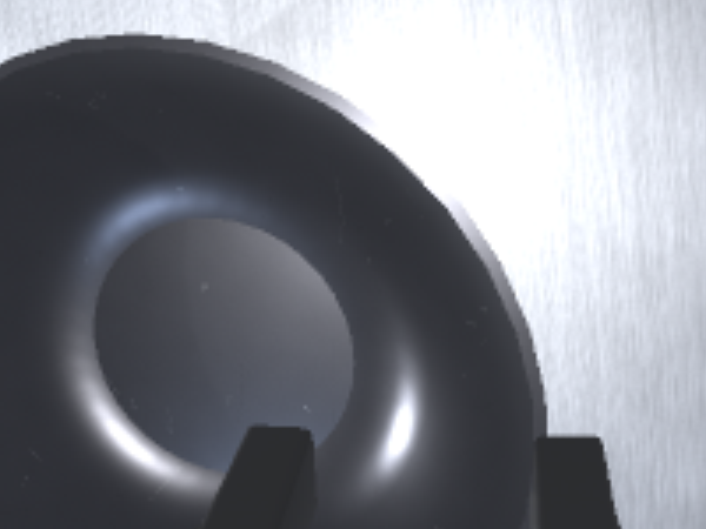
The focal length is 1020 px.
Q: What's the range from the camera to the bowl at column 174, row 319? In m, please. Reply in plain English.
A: The range from the camera to the bowl at column 174, row 319 is 0.280 meters.
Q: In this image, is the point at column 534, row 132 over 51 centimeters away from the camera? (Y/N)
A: N
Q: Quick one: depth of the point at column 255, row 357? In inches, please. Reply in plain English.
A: The z-distance from the camera to the point at column 255, row 357 is 11.0 inches.
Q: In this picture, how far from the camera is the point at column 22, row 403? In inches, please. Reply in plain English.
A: The z-distance from the camera to the point at column 22, row 403 is 11.3 inches.
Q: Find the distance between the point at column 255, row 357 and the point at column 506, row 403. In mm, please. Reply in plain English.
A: Between the point at column 255, row 357 and the point at column 506, row 403, the distance is 77 millimeters.
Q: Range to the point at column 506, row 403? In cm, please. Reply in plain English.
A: In camera coordinates, the point at column 506, row 403 has a depth of 23.3 centimeters.
